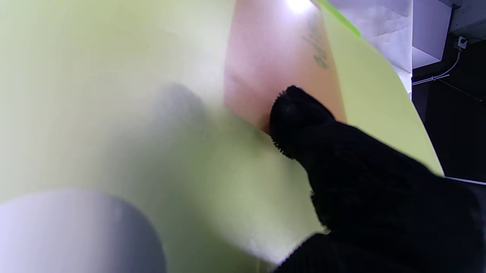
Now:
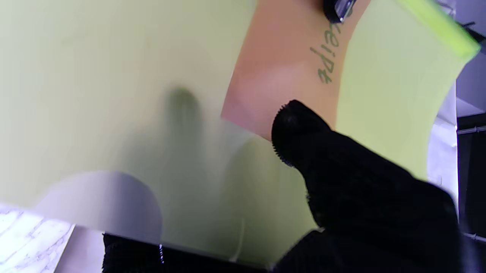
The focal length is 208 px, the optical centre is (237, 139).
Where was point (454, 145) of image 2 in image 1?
[408, 91]
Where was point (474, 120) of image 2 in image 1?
[431, 69]
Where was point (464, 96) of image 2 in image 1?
[423, 46]
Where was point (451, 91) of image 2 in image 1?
[408, 40]
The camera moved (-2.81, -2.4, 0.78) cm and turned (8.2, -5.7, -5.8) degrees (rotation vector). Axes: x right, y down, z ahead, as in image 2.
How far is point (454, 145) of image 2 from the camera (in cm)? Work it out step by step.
Same point in image 1: (408, 91)
Lens distortion: small
Without the rotation = (408, 91) rotated by (-8.2, 5.7, 5.8) degrees = (445, 138)
Shift in x = 445 - 454 = -9 px, too small to triangulate
Estimated depth ≈ 76.0 cm
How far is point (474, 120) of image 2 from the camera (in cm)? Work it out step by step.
Same point in image 1: (431, 69)
Lens distortion: too large to triangulate
Estimated depth ≈ 170.5 cm
